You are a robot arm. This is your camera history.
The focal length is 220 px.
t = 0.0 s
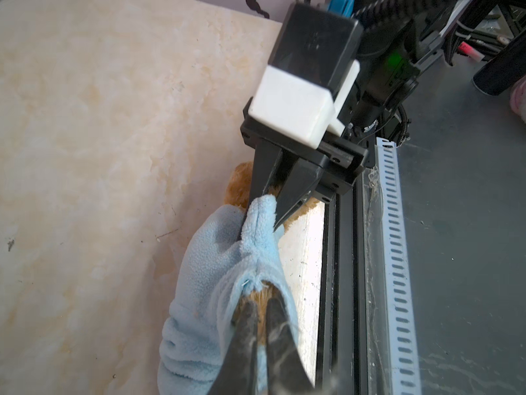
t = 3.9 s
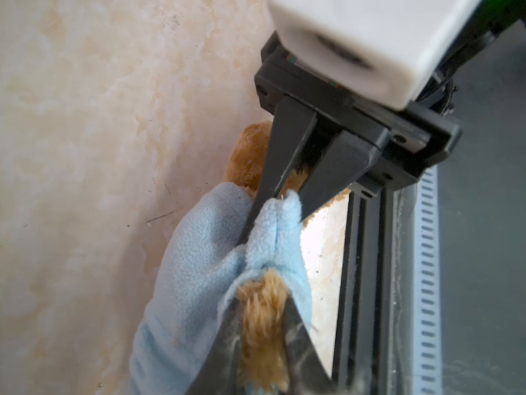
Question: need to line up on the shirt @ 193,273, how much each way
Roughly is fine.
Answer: left by 3 cm; up by 0 cm

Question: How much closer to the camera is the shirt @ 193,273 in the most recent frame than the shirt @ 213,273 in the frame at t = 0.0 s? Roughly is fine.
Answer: 4 cm

